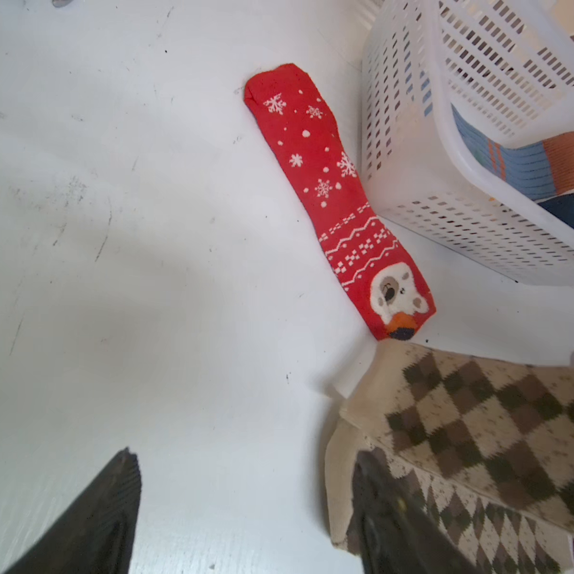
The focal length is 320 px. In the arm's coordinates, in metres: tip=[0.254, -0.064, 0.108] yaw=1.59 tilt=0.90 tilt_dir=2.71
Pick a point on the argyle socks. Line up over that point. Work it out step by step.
Argyle socks: pixel (533, 437)
Where the gripper would land: (159, 434)
Error right in the image ≈ 0.144 m
Error up in the image ≈ 0.000 m
Image right, in the arm's axes = (cos(yaw), sin(yaw)) = (cos(1.59), sin(1.59)) = (-0.019, 1.000)
Image up, in the arm's axes = (-sin(yaw), cos(yaw)) = (-1.000, -0.019)
Move = error right × image right + error up × image up = 0.144 × (-0.019, 1.000) + 0.000 × (-1.000, -0.019) = (-0.003, 0.144) m
New position = tip + move = (0.254, -0.064) + (-0.003, 0.144) = (0.251, 0.080) m
Length of the move = √((-0.003)² + 0.144²) = 0.144 m
Already lined up (within 0.02 m)? 0.144 ≥ 0.02, so no
